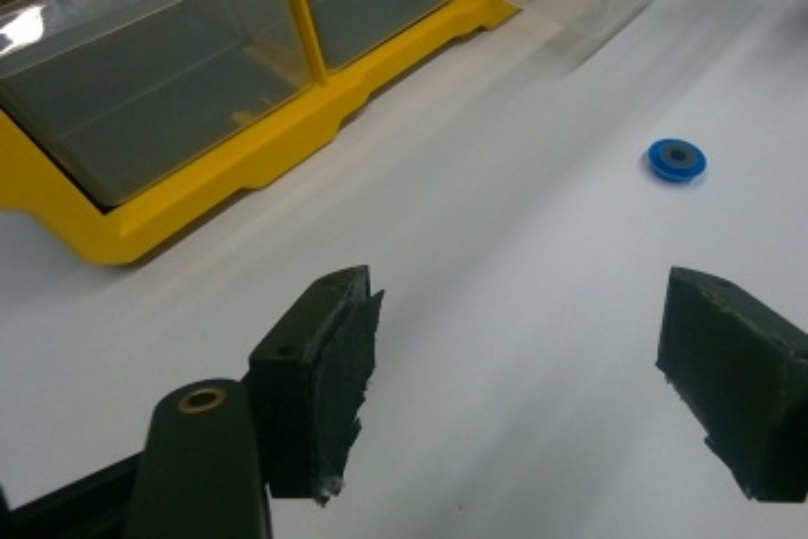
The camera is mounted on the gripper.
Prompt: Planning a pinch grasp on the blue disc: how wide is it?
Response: 2.8 centimetres

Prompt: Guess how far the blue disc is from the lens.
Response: 25.4 centimetres

